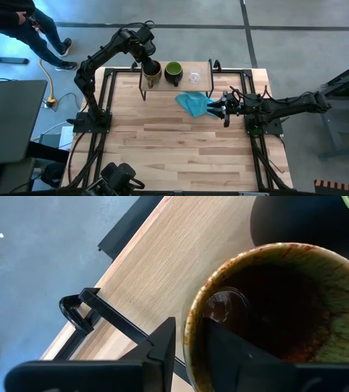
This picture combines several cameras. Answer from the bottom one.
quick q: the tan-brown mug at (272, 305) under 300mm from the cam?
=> yes
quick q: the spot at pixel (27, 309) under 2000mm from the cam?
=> yes
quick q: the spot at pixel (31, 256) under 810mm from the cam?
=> no
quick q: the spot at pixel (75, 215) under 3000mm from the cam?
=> yes
